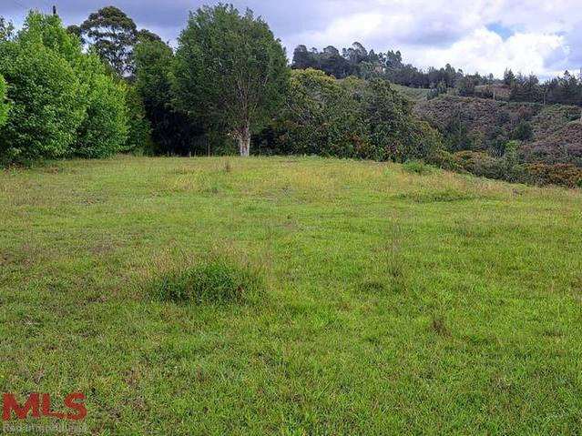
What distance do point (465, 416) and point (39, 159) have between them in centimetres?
1825

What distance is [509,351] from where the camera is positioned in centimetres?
360

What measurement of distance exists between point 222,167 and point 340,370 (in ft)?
47.7

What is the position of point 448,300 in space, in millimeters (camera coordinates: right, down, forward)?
(1573, 828, 4621)

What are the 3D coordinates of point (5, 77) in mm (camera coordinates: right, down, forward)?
(-9226, -4539, 14977)

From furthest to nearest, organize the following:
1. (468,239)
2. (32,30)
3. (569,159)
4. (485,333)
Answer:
(569,159)
(32,30)
(468,239)
(485,333)

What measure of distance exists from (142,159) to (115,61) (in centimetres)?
2295

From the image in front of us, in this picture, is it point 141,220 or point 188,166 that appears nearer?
point 141,220

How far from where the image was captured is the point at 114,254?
599 cm

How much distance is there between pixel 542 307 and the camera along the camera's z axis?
4480 millimetres

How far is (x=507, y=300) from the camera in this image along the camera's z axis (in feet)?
15.1

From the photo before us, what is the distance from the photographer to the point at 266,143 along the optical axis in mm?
33562

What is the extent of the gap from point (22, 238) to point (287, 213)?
179 inches

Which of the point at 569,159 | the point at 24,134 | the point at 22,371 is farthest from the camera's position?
the point at 569,159

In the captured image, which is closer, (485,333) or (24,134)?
(485,333)

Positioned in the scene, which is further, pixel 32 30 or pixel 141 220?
pixel 32 30

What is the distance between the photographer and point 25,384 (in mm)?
3080

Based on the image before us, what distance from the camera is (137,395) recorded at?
3.00 meters

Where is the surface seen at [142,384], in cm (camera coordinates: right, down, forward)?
(-100, 112, 312)

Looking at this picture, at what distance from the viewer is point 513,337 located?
3814 millimetres

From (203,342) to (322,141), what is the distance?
27.1m

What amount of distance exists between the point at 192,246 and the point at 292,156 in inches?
799

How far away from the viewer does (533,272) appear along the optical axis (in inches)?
217
